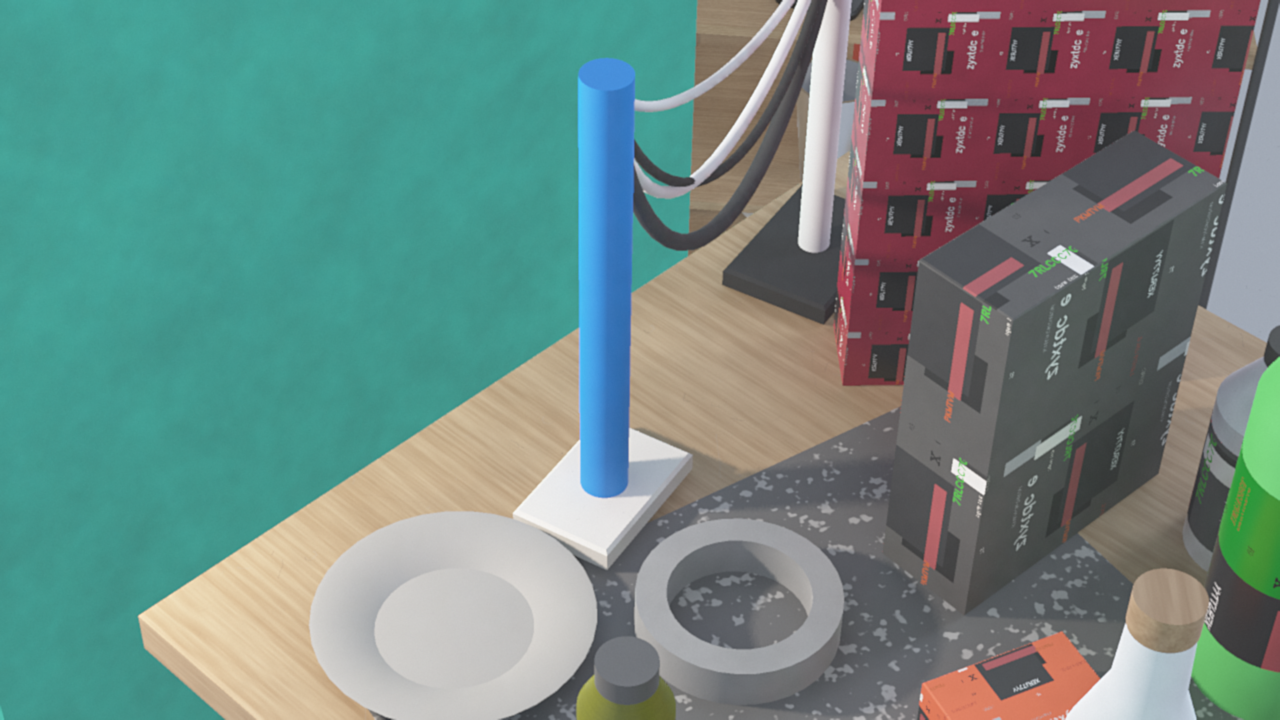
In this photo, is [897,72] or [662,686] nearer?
[662,686]

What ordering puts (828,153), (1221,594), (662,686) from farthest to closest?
(828,153) > (1221,594) > (662,686)

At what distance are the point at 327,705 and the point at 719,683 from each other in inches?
7.82

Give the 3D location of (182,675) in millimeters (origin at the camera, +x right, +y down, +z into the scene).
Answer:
(-240, 165, 1188)

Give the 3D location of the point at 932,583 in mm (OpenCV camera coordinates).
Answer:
(156, 119, 1205)

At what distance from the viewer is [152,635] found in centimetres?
119.1

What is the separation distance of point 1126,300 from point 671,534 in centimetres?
27.9

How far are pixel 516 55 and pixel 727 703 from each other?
51.8 centimetres

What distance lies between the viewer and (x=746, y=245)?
1405 millimetres

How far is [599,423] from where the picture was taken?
1.20 meters

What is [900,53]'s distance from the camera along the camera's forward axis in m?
1.17

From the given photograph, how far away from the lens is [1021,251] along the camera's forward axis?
1.10 m

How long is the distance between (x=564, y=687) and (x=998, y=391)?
0.27 m

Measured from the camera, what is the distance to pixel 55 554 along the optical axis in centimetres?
139.0

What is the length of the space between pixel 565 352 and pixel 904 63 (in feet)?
0.95

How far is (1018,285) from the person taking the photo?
1.08 meters

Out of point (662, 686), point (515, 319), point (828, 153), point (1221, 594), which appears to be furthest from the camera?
point (515, 319)

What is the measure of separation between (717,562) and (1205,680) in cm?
25.9

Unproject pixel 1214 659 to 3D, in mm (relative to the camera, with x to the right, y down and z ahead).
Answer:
(289, 151, 1141)

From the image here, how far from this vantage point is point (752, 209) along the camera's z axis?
2.12 m

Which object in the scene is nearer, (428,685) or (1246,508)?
(1246,508)

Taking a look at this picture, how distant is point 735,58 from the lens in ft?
3.92
